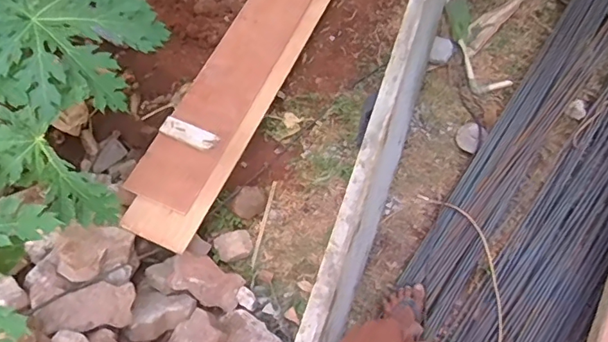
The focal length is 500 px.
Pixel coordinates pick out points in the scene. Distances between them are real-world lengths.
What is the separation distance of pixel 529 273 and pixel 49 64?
1.239m

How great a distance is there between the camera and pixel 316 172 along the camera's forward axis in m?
1.539

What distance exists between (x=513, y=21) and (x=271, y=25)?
80.4 cm

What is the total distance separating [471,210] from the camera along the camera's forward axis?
54.43 inches

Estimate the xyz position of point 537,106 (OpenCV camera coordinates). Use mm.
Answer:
(699, -195, 1462)

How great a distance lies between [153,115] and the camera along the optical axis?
5.297 feet

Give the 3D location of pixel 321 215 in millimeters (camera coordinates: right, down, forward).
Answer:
(53, 133, 1485)

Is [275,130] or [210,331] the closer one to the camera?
[210,331]

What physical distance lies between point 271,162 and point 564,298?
0.918 meters

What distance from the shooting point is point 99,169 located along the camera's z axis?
1521mm

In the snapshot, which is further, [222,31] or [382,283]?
[222,31]

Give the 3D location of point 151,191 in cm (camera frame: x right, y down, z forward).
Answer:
(-41.8, 5.7, 138.8)

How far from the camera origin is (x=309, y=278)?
142.5 centimetres

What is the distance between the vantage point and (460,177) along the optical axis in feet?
4.798

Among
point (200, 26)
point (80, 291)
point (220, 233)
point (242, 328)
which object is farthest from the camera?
point (200, 26)

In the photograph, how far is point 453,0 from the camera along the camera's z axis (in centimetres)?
169.2

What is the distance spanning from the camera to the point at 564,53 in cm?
147.8

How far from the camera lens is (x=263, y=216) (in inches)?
59.76

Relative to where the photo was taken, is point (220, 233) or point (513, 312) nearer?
point (513, 312)

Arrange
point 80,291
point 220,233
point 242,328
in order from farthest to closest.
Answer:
point 220,233, point 242,328, point 80,291

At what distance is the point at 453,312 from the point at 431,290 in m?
0.081

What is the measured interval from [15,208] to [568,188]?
132.9 centimetres

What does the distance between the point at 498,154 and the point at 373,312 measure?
0.584 m
